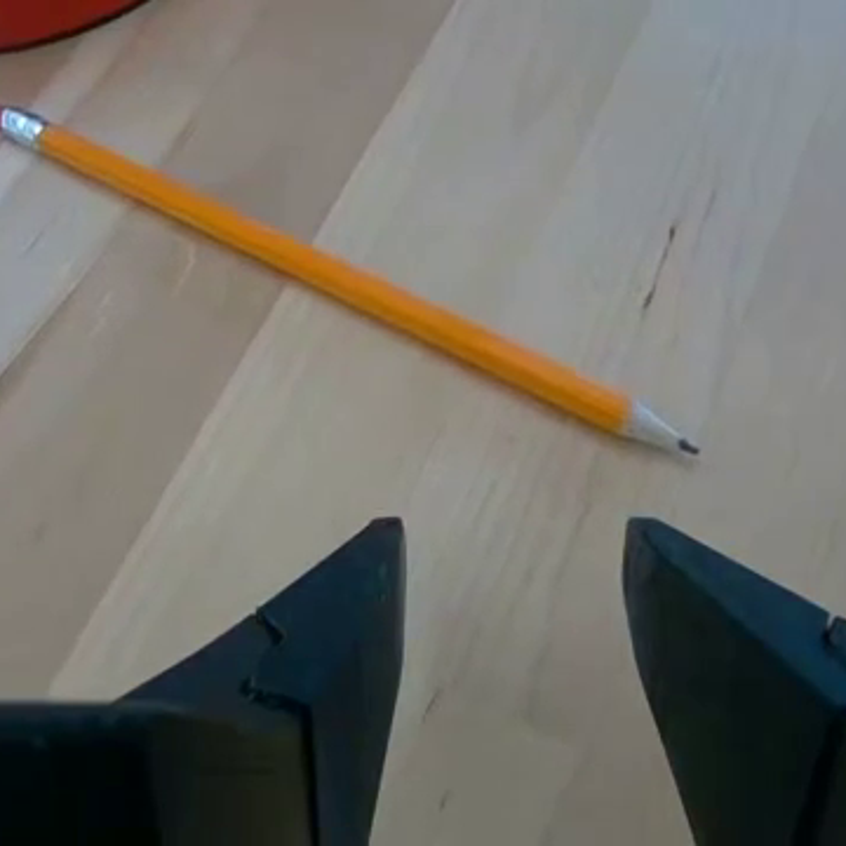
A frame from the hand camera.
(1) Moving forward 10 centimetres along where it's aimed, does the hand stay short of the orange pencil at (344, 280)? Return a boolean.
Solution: False
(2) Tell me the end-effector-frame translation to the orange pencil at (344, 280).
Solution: Left by 2.9 centimetres / up by 2.9 centimetres / forward by 7.0 centimetres.
